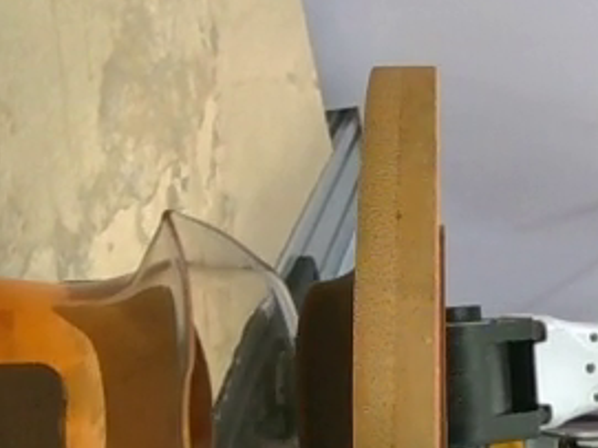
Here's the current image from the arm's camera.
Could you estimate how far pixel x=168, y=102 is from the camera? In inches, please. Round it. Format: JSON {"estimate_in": 19}
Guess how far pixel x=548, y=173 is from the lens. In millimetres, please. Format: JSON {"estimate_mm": 776}
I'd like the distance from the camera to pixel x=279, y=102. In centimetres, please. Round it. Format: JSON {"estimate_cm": 64}
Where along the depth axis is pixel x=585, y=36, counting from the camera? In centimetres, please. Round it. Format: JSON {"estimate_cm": 71}
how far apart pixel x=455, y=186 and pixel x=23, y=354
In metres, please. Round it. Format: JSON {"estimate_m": 0.64}
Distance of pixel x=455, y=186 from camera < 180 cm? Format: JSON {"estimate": true}
